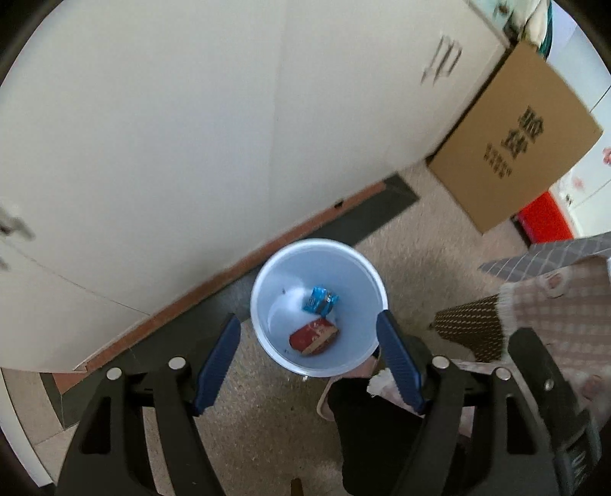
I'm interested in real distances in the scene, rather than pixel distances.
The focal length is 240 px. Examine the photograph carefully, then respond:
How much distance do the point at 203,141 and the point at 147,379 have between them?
0.25m

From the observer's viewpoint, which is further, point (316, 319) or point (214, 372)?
point (316, 319)

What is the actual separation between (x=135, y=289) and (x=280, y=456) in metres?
0.57

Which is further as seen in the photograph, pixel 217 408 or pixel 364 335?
pixel 217 408

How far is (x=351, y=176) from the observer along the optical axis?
607 millimetres

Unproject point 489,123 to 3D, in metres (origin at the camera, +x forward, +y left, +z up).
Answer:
(0.600, -0.713, 0.515)

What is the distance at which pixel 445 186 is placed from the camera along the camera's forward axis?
959mm

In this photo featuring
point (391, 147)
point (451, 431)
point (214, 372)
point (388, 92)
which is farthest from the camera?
point (391, 147)

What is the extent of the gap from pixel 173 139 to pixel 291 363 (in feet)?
1.15

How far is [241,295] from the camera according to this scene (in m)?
0.62

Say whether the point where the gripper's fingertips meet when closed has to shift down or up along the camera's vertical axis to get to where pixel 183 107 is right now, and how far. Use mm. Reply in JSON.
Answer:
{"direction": "up", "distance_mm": 181}

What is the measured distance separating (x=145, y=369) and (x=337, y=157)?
74.6 centimetres

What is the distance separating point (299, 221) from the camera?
660mm

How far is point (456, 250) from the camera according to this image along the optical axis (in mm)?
832

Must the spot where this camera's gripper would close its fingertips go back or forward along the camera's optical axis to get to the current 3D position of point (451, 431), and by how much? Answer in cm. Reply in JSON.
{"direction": "back", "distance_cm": 9.0}

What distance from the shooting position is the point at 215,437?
459mm

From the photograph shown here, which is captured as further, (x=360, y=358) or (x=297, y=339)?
(x=297, y=339)

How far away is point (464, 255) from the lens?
2.724ft

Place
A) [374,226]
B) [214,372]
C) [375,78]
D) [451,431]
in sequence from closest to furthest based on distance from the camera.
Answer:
[451,431]
[214,372]
[375,78]
[374,226]

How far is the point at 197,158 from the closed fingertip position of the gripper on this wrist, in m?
0.23

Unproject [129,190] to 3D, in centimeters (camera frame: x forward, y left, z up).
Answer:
(20.7, 20.5, 7.4)

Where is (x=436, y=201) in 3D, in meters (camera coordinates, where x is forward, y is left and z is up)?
(0.907, -0.571, 0.239)

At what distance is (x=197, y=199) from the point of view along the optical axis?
31.0 centimetres

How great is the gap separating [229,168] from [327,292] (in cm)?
39.5

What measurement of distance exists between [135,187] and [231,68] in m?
0.17

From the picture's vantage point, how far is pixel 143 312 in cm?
46.4

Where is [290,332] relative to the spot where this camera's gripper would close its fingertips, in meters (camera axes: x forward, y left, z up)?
(0.449, 0.043, -0.164)
